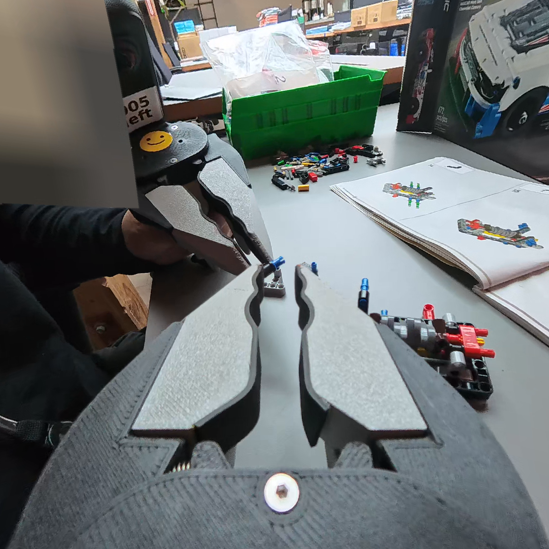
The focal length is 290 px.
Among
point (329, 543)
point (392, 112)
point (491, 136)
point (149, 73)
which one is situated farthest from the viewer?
point (392, 112)

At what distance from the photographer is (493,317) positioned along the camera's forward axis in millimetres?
214

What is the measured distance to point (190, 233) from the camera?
7.42 inches

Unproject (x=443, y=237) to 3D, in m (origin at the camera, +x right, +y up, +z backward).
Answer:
(0.169, 0.036, -0.287)

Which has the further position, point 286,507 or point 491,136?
point 491,136

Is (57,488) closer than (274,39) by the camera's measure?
Yes

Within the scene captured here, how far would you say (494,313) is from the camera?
0.712 ft

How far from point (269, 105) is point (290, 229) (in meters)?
0.289

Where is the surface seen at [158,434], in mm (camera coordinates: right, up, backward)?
(-26, -35, -61)

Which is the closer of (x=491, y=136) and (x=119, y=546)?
(x=119, y=546)

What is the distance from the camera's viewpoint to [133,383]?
73mm

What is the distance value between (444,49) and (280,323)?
1.811 feet

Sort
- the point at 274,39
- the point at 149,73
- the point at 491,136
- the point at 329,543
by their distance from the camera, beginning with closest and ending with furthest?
the point at 329,543, the point at 149,73, the point at 491,136, the point at 274,39

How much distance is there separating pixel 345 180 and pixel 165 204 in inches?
12.58

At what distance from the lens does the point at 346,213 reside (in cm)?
36.8

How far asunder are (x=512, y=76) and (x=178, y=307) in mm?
508

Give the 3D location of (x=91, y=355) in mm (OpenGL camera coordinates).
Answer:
(-253, -115, -396)

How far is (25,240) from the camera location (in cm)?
31.8

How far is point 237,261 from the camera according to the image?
183 mm

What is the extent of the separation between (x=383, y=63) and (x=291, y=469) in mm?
1019

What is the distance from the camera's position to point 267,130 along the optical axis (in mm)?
548

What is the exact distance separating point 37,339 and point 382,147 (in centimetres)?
57.2

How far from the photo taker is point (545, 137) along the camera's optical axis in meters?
0.355
